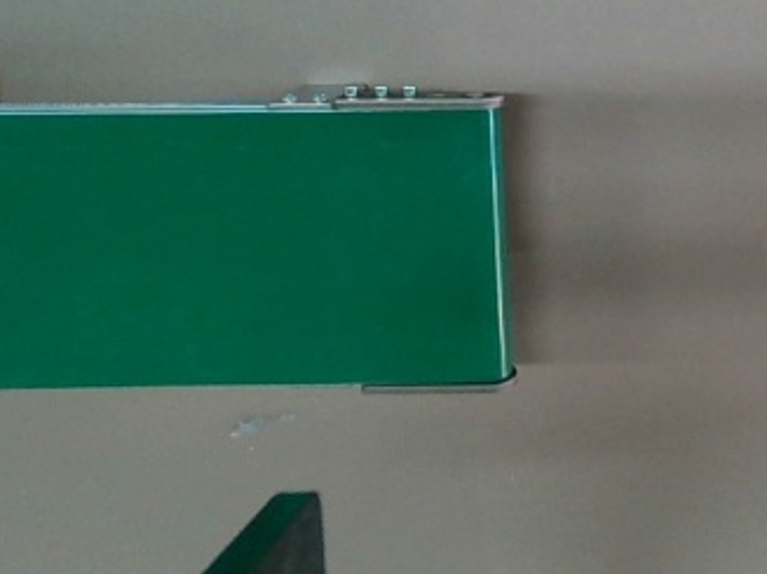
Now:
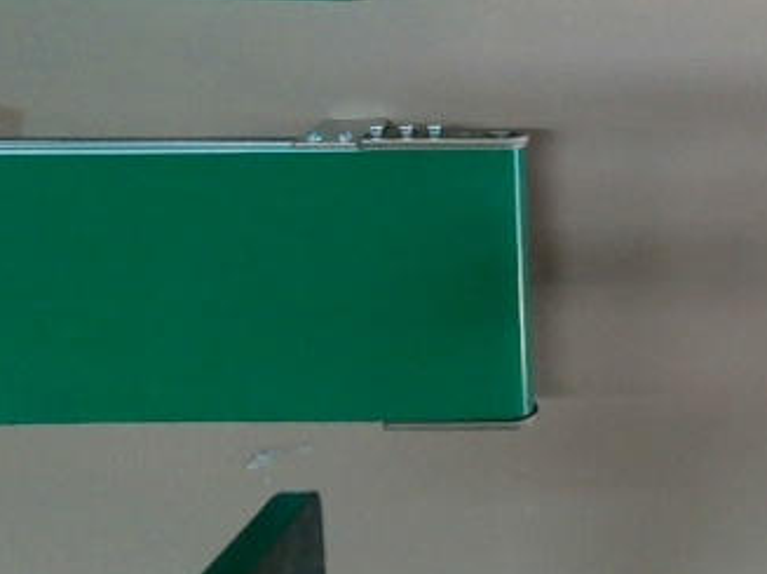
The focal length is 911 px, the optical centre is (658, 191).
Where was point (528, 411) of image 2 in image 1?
[507, 374]
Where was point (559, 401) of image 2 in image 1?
[539, 367]
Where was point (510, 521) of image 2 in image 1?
[493, 489]
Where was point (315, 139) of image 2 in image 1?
[290, 100]
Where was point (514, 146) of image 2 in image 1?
[489, 106]
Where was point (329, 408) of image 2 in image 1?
[307, 371]
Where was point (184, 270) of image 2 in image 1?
[160, 232]
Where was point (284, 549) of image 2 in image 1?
on the gripper
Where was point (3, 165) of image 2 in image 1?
out of view
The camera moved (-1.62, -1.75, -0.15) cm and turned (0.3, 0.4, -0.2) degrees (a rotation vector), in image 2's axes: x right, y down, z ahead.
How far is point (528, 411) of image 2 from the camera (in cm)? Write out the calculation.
Match in image 1: (507, 374)
Lens distortion: small
Corrected for the turn = (507, 374) rotated by (-0.3, -0.4, 0.2) degrees = (500, 379)
Shift in y = 379 − 411 = -32 px
Pixels from centre = 379 − 191 = 188 px
Depth = (focal length × move down − pixels from centre × move ahead) / shift = (911 × (-1.75) − 188 × (-0.15)) / (-32) = (-1594.25 − (-28.2)) / (-32) = -1566.05 / (-32) = 48.9 cm
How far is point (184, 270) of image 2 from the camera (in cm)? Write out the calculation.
Match in image 1: (160, 232)
Lens distortion: small
Corrected for the turn = (160, 232) rotated by (-0.3, -0.4, 0.2) degrees = (151, 235)
Shift in y = 235 − 270 = -35 px
Pixels from centre = 235 − 191 = 44 px
Depth = (focal length × move down − pixels from centre × move ahead) / shift = (911 × (-1.75) − 44 × (-0.15)) / (-35) = (-1594.25 − (-6.6)) / (-35) = -1587.65 / (-35) = 45.4 cm
